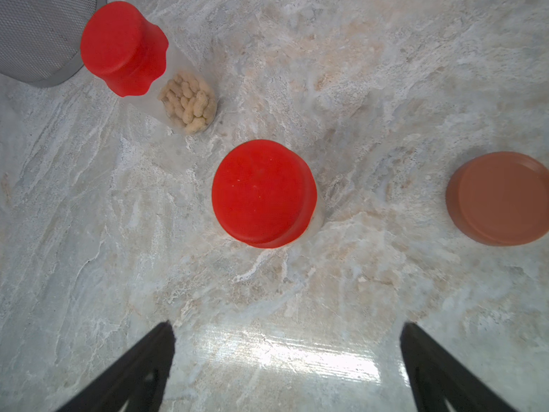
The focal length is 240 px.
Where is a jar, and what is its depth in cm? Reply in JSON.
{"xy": [128, 53], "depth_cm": 20.1}
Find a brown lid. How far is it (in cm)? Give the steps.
Position in the image: (502, 196)
Edges: (503, 151), (503, 245)
Size in the image = 245 − 151 = 94 px
Real size ≈ 8.1 cm
Depth = focal length × real size ÷ size in the image = 240 × 8.1 ÷ 94 = 20.7 cm
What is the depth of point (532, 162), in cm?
21.8
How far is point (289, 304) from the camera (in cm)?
26.8
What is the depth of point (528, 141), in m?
0.24
